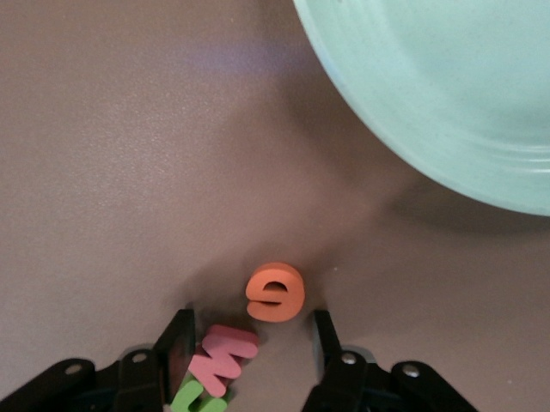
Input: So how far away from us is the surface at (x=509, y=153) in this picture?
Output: approx. 0.120 metres
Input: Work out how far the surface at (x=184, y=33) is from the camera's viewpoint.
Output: approx. 0.125 metres
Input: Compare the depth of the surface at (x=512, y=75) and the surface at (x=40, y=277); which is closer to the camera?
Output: the surface at (x=512, y=75)
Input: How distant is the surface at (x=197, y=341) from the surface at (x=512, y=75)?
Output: approx. 0.170 metres
